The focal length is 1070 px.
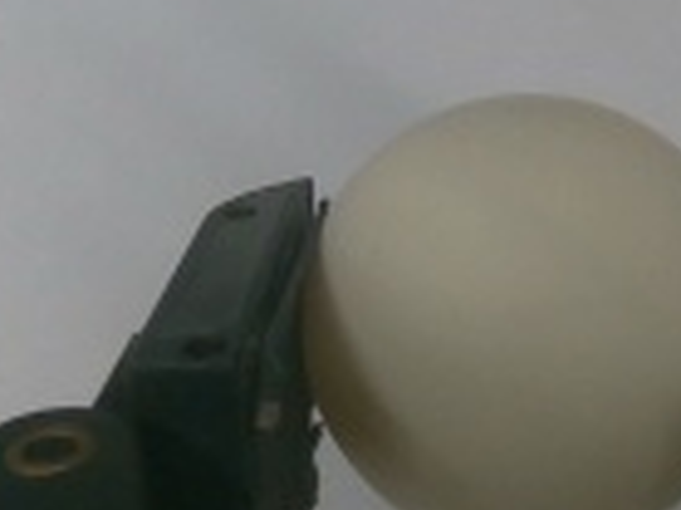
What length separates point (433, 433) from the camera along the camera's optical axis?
86 millimetres

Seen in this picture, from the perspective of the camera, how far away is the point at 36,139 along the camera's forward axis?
0.23 meters

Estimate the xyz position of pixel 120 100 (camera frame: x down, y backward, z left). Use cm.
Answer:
(-3.3, -23.1, 4.7)

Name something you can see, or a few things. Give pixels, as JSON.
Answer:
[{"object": "cream ball", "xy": [531, 350]}]

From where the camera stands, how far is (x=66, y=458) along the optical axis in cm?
7.1

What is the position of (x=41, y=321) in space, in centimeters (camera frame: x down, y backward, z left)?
(1.3, -21.1, 5.7)

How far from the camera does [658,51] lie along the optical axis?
0.24 meters

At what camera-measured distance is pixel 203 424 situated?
0.07 meters

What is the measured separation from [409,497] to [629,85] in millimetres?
164

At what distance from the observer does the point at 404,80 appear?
0.23m

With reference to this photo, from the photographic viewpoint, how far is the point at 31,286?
213mm

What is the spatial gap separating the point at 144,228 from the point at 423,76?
0.07 meters

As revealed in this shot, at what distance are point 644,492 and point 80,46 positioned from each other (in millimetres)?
183

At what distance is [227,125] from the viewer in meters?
0.23
